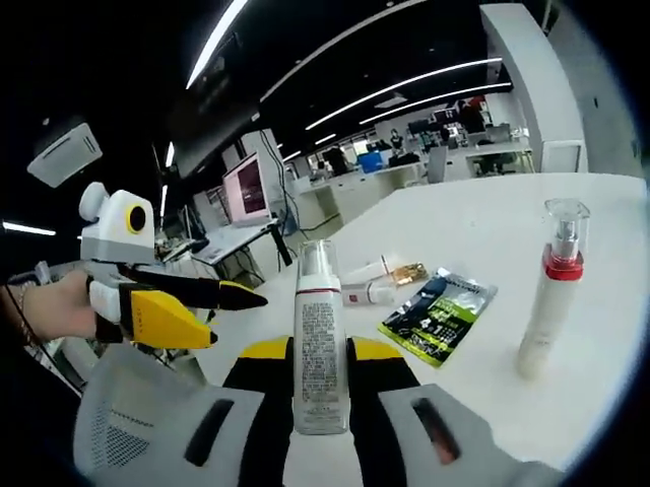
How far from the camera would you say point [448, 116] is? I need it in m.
3.638 m
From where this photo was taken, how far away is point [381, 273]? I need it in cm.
40.8 cm
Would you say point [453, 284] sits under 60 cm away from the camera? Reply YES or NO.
YES
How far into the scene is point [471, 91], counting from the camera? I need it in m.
3.666 m
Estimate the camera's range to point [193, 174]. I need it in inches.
30.1 in
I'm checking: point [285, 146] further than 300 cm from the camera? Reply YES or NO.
YES
